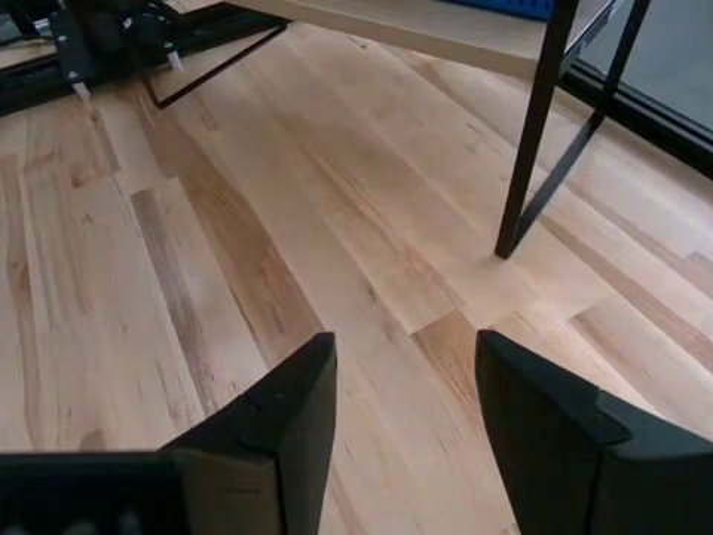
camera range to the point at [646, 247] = 335 mm
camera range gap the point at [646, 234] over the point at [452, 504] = 100 mm
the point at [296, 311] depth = 330 mm
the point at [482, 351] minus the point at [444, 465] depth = -156 mm
